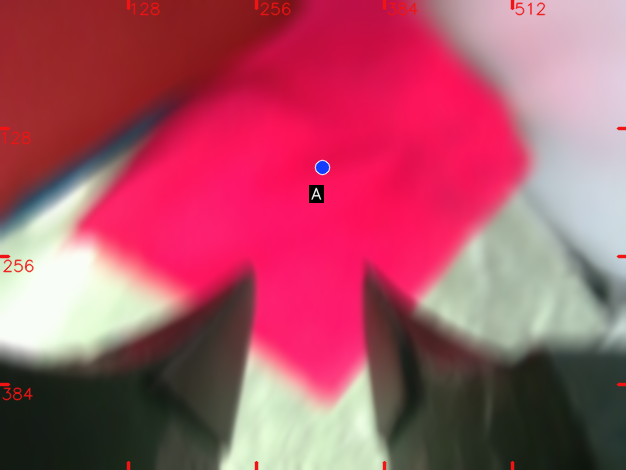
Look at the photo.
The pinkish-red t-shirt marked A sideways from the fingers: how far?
0.6 centimetres right
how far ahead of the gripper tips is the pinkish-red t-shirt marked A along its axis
10.8 centimetres
